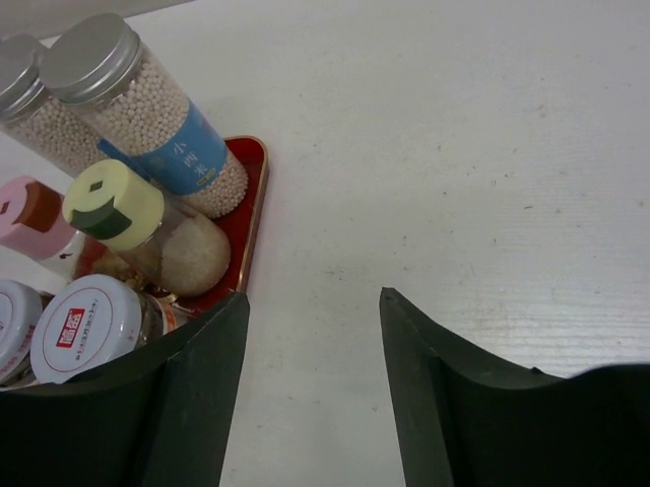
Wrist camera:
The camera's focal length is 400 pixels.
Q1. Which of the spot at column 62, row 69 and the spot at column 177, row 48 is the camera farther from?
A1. The spot at column 177, row 48

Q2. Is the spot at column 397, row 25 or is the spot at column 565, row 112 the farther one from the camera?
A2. The spot at column 397, row 25

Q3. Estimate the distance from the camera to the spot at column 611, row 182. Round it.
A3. Around 10 in

